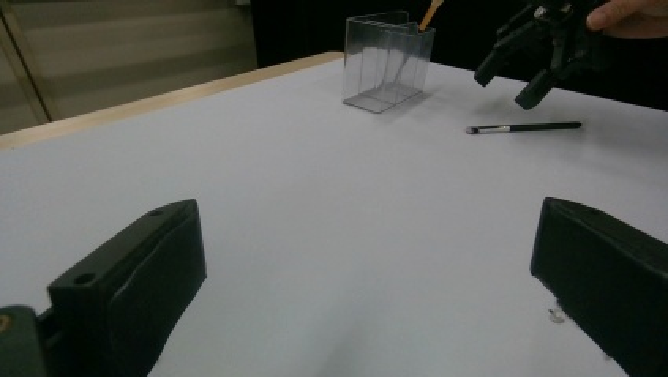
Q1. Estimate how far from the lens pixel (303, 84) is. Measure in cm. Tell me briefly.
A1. Looks like 49.7 centimeters.

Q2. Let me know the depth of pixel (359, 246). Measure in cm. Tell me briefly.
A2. I'd estimate 23.1 centimeters.

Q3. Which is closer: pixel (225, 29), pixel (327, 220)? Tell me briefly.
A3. Pretty sure it's pixel (327, 220).

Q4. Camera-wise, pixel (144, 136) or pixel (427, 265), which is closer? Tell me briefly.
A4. Going with pixel (427, 265).

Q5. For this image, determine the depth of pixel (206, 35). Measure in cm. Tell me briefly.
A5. Its depth is about 158.5 centimeters.

